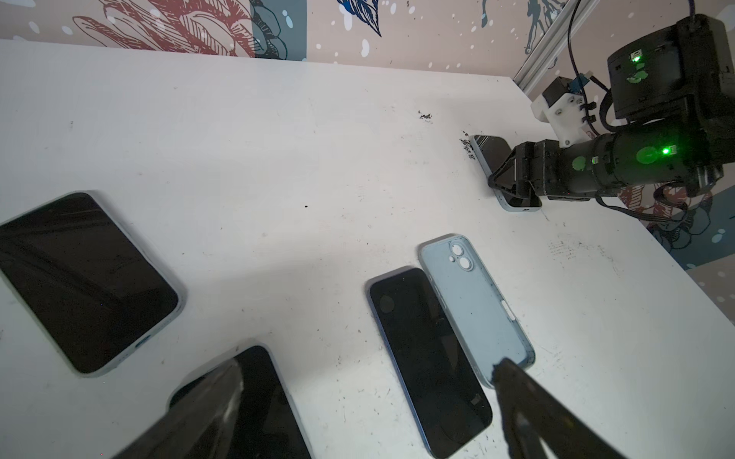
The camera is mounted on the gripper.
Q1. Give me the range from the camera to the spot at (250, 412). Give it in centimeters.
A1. 18.9 cm or so.

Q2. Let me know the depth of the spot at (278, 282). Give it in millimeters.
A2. The spot at (278, 282) sits about 252 mm away.

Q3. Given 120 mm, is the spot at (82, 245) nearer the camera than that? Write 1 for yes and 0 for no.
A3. 0

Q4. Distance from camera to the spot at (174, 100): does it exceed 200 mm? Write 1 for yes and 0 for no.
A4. 1

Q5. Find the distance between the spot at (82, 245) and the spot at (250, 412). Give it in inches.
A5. Roughly 7.5 in in a straight line.

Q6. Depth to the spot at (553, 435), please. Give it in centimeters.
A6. The spot at (553, 435) sits about 6.6 cm away.

